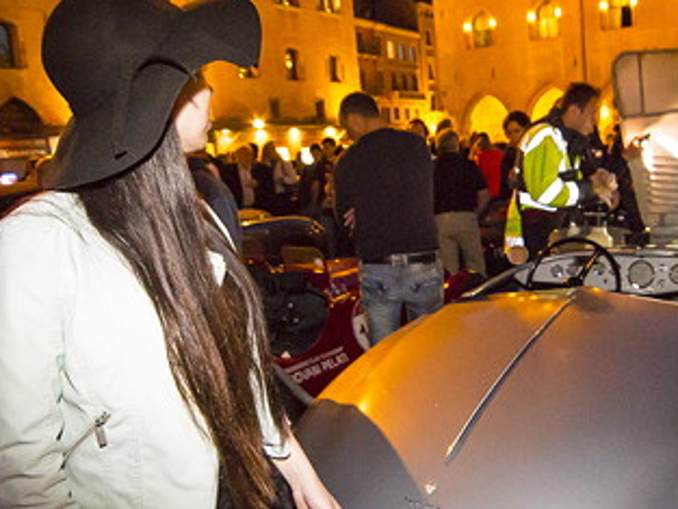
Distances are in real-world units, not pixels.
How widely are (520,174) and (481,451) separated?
393 centimetres

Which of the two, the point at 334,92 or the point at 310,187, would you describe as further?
the point at 334,92

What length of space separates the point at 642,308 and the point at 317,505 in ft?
4.70

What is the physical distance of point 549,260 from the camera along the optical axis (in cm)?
313

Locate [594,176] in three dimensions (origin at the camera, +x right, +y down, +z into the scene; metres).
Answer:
(1.88, -0.56, 4.97)

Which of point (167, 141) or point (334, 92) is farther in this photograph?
point (334, 92)

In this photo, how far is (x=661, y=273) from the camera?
2969 millimetres

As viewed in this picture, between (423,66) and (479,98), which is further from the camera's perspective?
(423,66)

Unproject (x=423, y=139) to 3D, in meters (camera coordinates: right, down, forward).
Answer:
(0.58, -0.71, 4.55)

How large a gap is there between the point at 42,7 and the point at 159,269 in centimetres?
2525

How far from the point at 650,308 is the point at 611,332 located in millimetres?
271

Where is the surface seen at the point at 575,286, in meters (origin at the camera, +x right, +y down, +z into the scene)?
(0.92, 0.13, 2.60)

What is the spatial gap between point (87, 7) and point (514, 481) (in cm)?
133

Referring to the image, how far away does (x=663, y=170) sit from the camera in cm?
525

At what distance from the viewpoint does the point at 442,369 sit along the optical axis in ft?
7.22

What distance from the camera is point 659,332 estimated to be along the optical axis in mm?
2170

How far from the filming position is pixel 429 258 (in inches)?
174

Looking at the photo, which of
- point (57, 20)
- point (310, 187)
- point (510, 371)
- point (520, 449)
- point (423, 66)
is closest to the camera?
point (57, 20)

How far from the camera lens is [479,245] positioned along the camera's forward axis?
697 centimetres

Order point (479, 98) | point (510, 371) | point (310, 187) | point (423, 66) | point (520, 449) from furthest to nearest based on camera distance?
point (423, 66) → point (479, 98) → point (310, 187) → point (510, 371) → point (520, 449)

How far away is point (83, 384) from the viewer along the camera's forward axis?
1.26m

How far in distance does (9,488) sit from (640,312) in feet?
6.34

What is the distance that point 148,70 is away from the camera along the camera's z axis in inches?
51.0
